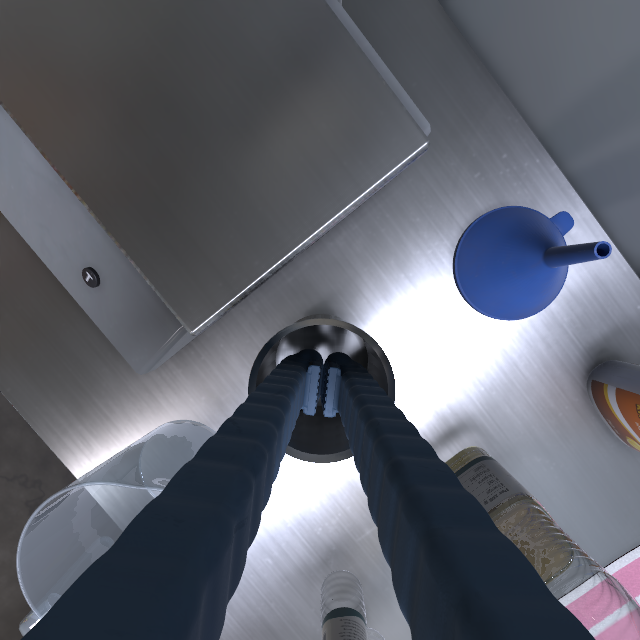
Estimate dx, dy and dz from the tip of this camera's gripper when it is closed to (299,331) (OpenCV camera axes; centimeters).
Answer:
(-2.3, -3.8, 7.5)

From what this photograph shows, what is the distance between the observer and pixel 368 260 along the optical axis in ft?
1.22

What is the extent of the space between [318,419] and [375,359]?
83 mm

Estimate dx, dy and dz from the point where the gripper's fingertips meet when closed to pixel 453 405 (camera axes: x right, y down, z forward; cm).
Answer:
(14.0, 4.0, 8.3)

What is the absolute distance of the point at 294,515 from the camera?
0.39 meters

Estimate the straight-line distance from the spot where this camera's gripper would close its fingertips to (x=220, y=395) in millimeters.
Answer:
139

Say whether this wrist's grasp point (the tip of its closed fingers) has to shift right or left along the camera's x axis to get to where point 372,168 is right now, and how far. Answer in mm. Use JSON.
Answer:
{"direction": "right", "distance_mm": 37}

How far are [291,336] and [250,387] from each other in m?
0.12

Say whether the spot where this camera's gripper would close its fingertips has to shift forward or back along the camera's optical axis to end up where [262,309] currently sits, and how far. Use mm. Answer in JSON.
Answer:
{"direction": "forward", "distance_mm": 76}

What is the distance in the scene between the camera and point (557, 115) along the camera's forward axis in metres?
0.33

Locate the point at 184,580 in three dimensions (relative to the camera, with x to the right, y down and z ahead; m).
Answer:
(-0.025, 0.048, 0.066)

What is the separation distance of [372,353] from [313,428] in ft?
0.27

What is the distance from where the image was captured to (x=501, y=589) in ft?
0.24

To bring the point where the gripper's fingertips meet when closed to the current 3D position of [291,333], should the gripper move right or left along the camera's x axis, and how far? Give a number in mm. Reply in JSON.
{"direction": "left", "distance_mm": 31}

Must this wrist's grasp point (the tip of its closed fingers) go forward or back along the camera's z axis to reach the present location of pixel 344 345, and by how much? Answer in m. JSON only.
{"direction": "forward", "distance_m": 0.076}

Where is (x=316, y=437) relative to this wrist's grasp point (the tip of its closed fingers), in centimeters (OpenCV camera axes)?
(-0.4, 4.6, -0.4)

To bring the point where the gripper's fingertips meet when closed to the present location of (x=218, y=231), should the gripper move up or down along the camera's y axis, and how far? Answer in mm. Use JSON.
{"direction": "up", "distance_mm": 116}

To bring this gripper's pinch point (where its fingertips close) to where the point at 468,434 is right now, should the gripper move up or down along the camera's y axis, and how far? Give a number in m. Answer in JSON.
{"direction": "down", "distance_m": 0.072}

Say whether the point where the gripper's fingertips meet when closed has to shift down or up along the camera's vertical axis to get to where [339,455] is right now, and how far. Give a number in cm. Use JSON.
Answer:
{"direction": "down", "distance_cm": 4.9}

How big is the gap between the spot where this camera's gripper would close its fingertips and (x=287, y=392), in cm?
10.6
